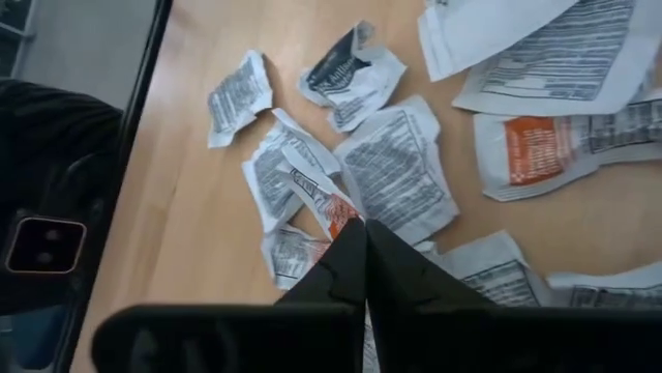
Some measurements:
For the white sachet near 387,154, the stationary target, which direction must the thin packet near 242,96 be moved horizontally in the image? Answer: Right.
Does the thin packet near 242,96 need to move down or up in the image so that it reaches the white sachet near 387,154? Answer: Down.
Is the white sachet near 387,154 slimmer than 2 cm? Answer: No.
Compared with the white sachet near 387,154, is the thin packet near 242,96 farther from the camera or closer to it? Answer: Farther.
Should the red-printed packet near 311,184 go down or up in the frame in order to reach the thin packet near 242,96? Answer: Up.
